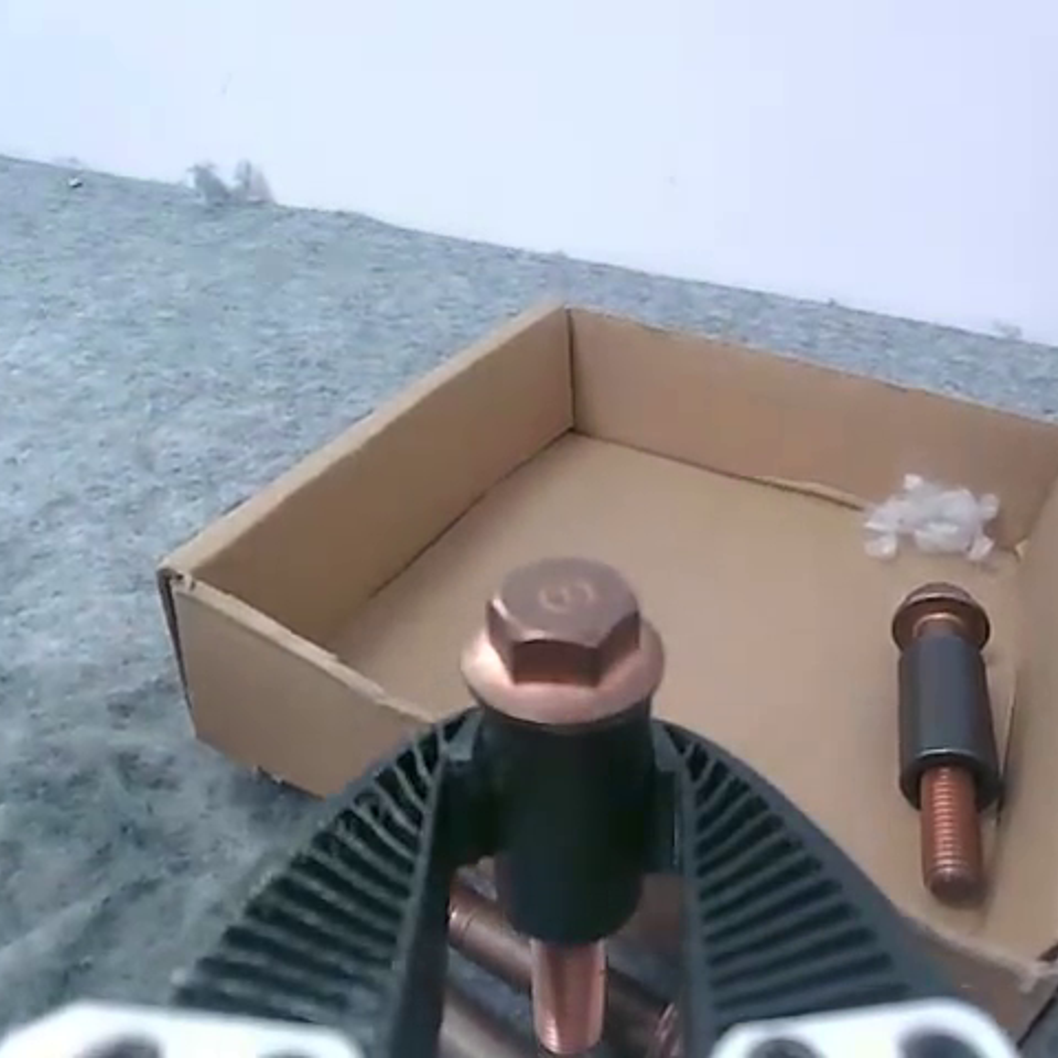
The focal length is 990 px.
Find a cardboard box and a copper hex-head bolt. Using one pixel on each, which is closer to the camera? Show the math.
Cardboard box: pixel (713, 468), depth: about 29.2 cm
Copper hex-head bolt: pixel (948, 765), depth: about 18.5 cm
Comparison: 18.5 < 29.2
Answer: copper hex-head bolt
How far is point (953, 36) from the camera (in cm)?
36.0
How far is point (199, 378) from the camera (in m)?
0.334
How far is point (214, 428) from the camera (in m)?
0.305
